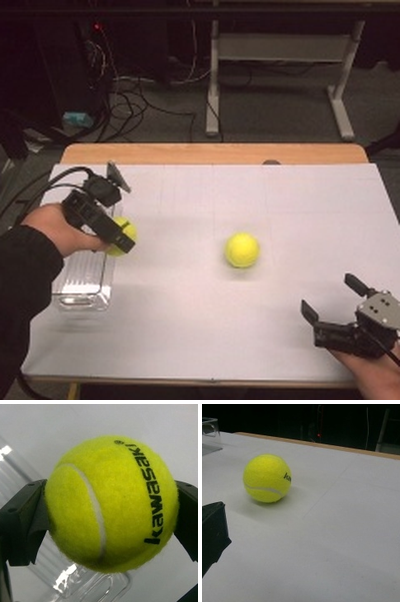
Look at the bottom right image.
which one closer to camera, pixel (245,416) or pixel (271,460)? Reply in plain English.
Pixel (271,460), it seems.
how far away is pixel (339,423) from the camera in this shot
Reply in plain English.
Maybe 159.1 centimetres.
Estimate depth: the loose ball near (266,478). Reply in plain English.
The loose ball near (266,478) sits about 21.7 centimetres away.
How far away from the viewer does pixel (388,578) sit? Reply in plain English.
15.8 centimetres from the camera.
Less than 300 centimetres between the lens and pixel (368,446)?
Yes
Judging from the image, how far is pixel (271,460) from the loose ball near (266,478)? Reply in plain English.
My estimate is 2.5 centimetres.
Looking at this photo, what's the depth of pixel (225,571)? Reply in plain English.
It's 16.3 centimetres away.
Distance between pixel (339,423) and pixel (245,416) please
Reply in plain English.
82.2 centimetres or so.
